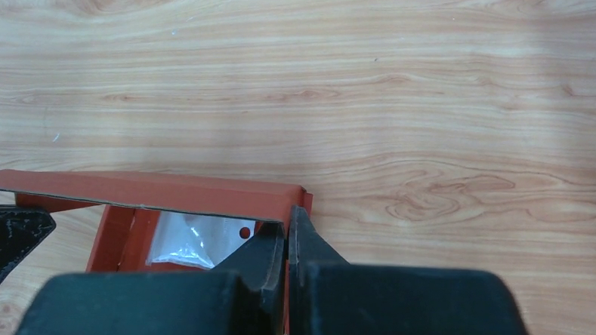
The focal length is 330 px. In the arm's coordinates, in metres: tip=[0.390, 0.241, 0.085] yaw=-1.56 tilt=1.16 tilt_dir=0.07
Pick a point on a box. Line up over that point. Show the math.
Box: at (197, 194)
Spot straight below the gripper: (273, 217)
Offset right in the image ≈ -0.021 m
Offset up in the image ≈ 0.003 m
Image right, in the arm's axes = (cos(yaw), sin(yaw)) = (cos(-1.56), sin(-1.56)) = (0.011, -1.000)
Image up, in the arm's axes = (-sin(yaw), cos(yaw)) = (1.000, 0.011)
Move = offset right × image right + offset up × image up = -0.021 × (0.011, -1.000) + 0.003 × (1.000, 0.011) = (0.003, 0.021) m
Target = tip + move = (0.390, 0.241) + (0.003, 0.021) = (0.393, 0.262) m
Distance to move = √(0.003² + 0.021²) = 0.021 m
Lined up to begin with (within 0.02 m)? 0.021 ≥ 0.02, so no
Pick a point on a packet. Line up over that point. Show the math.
Packet: at (197, 237)
Spot straight below the gripper: (273, 217)
Offset right in the image ≈ -0.062 m
Offset up in the image ≈ -0.002 m
Image right, in the arm's axes = (cos(yaw), sin(yaw)) = (cos(-1.56), sin(-1.56)) = (0.011, -1.000)
Image up, in the arm's axes = (-sin(yaw), cos(yaw)) = (1.000, 0.011)
Move = offset right × image right + offset up × image up = -0.062 × (0.011, -1.000) + (-0.002) × (1.000, 0.011) = (-0.003, 0.062) m
Target = tip + move = (0.390, 0.241) + (-0.003, 0.062) = (0.387, 0.303) m
Distance to move = √((-0.003)² + 0.062²) = 0.062 m
Lined up to begin with (within 0.02 m)? 0.062 ≥ 0.02, so no
